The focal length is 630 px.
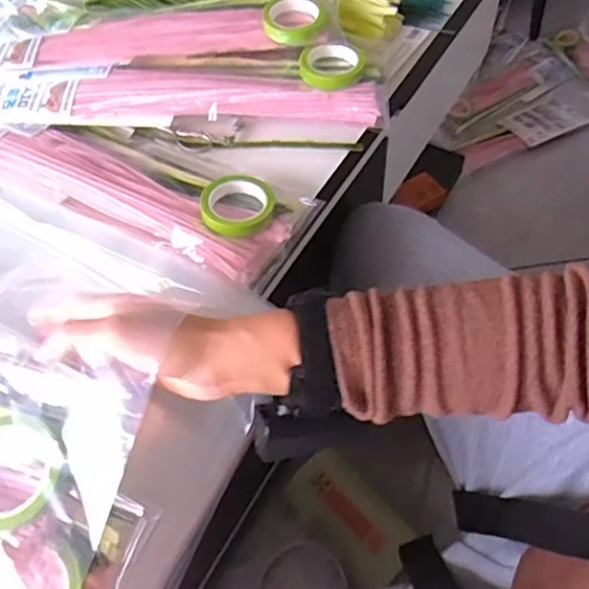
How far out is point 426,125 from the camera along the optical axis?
5.225 feet

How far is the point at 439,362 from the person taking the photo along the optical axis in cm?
35.3

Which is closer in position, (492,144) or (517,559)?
(517,559)

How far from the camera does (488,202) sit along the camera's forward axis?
1.211m

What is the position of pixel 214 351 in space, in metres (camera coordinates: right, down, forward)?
(-0.044, 0.030, 0.345)

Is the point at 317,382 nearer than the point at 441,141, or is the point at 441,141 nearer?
the point at 317,382

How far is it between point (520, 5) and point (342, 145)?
3.985ft

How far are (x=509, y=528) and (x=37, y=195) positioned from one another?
1.531 feet

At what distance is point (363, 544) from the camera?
31.72 inches

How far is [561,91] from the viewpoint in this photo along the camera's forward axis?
4.546 ft

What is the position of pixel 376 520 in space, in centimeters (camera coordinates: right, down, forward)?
(10.5, 28.6, 82.2)

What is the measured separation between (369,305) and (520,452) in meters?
0.269

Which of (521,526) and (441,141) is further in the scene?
(441,141)

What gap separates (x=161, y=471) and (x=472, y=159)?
1.040 m

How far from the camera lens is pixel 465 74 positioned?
147.5 cm

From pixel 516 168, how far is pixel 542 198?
0.081 m

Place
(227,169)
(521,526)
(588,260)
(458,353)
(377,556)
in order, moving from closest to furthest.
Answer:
(458,353) → (521,526) → (227,169) → (377,556) → (588,260)

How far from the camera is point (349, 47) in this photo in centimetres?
57.1

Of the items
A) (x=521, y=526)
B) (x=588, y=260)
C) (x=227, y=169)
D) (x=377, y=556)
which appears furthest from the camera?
(x=588, y=260)

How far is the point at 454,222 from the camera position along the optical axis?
1202 millimetres

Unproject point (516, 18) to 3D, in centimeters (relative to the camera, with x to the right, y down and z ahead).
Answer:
(54.8, -68.0, 149.7)

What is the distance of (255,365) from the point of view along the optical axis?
349mm

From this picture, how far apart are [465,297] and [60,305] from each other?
0.830 ft
